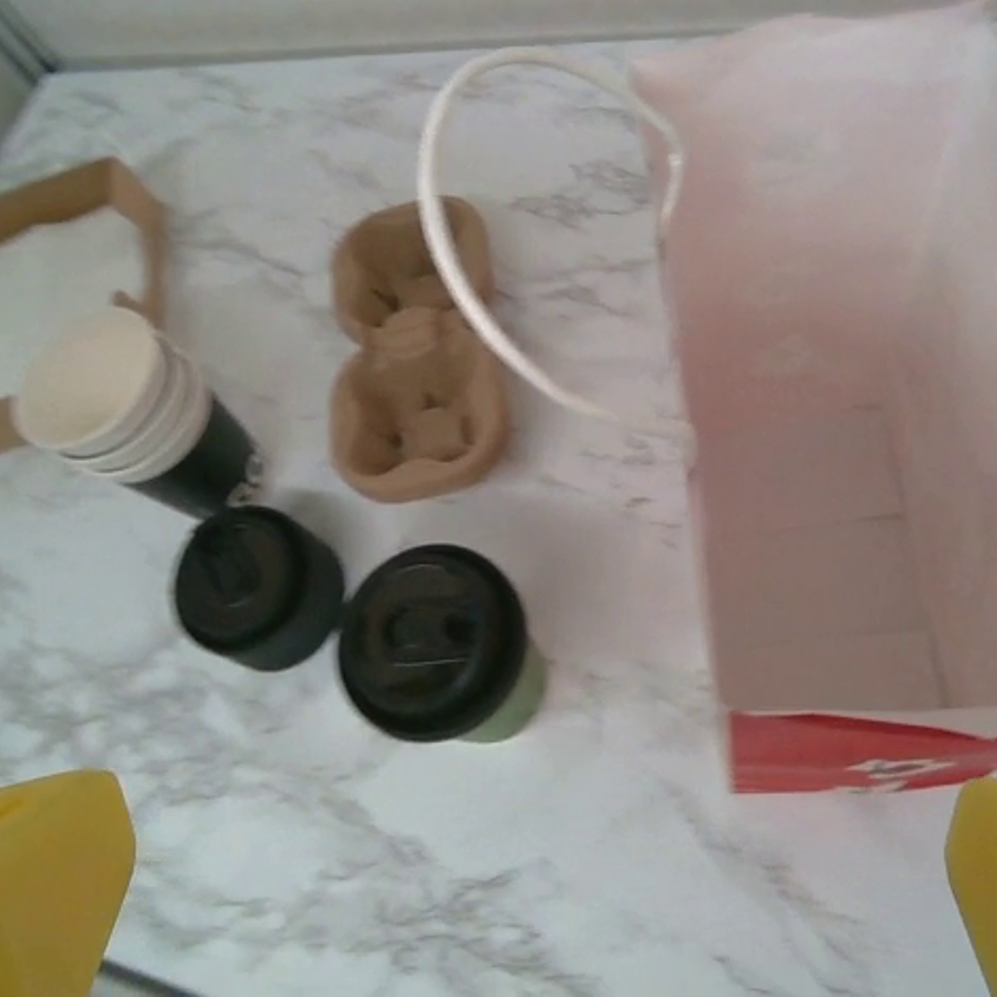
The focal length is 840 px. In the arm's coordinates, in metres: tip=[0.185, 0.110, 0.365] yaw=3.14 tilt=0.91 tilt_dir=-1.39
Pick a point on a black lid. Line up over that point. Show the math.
Black lid: pixel (433, 631)
Going straight down, the gripper lands at: (705, 885)
Gap right in the picture ≈ -0.100 m
Gap up in the picture ≈ 0.097 m
Picture right, in the arm's axes = (cos(yaw), sin(yaw)) = (cos(3.14), sin(3.14)) = (-1.000, 0.002)
Picture up, in the arm's axes = (-sin(yaw), cos(yaw)) = (-0.002, -1.000)
Move = gap right · picture right + gap up · picture up = -0.100 · (-1.000, 0.002) + 0.097 · (-0.002, -1.000) = (0.100, -0.097) m
Target = tip + move = (0.185, 0.110) + (0.100, -0.097) = (0.285, 0.013) m
Distance to move = √(0.100² + (-0.097)²) = 0.139 m
Lined up before moving (within 0.02 m)? 0.139 ≥ 0.02, so no
